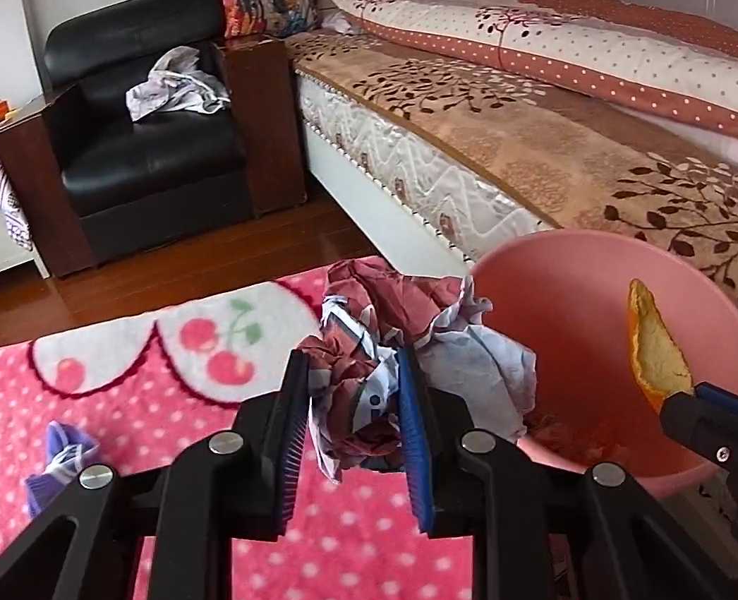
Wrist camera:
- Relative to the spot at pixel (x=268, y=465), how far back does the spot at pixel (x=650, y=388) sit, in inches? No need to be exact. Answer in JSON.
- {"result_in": 3}
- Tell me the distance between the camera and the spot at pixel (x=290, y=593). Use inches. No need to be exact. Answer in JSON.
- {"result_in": 7}
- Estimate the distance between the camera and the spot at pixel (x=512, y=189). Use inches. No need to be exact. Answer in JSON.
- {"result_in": 19}
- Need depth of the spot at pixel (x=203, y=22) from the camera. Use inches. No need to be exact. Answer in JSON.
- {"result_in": 49}
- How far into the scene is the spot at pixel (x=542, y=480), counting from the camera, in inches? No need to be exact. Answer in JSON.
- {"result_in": 3}
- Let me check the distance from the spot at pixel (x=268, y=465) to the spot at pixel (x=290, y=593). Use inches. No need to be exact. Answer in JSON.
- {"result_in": 6}
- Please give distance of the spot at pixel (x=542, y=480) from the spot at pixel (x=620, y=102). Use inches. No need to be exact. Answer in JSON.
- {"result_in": 26}
